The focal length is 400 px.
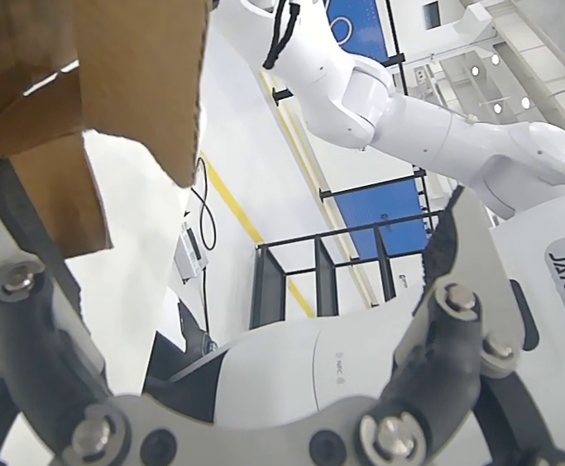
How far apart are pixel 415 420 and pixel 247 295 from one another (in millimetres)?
2222

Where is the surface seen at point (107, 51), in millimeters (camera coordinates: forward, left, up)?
(82, 40, 41)

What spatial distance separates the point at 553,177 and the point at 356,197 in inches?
144.10

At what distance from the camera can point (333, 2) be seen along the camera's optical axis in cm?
283.4

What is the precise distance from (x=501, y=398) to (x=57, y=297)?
0.089 metres

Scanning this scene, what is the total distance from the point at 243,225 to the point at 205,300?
2.182 ft

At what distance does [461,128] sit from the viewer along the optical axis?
53.6cm

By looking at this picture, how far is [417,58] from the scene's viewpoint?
531.3cm

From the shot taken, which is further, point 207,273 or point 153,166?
point 207,273

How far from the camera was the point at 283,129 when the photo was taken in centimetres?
359.3

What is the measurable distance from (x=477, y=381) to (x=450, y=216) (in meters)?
0.047

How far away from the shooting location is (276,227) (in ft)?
9.547

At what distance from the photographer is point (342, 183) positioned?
13.696 feet

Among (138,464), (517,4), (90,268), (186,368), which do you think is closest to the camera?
(138,464)

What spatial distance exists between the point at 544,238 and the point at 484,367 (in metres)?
0.401

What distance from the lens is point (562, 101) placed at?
14.498 feet

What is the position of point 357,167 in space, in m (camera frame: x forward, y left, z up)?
(4.036, -0.762, 0.665)

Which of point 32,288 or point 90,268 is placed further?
point 90,268

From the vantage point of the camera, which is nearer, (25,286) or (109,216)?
(25,286)

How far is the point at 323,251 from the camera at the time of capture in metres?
2.334

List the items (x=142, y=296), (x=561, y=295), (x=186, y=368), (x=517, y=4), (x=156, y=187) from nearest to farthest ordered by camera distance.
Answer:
(x=561, y=295) < (x=142, y=296) < (x=156, y=187) < (x=186, y=368) < (x=517, y=4)

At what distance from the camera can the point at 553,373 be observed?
367 millimetres

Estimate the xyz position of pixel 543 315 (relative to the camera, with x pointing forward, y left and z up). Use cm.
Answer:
(38.3, -23.6, -7.4)
